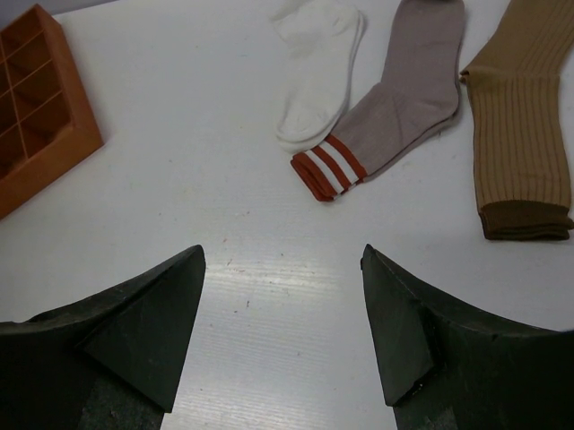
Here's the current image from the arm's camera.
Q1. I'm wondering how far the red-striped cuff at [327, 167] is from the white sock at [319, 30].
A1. approximately 21.1 centimetres

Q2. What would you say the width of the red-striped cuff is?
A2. approximately 5.9 centimetres

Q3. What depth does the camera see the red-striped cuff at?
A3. approximately 38.4 centimetres

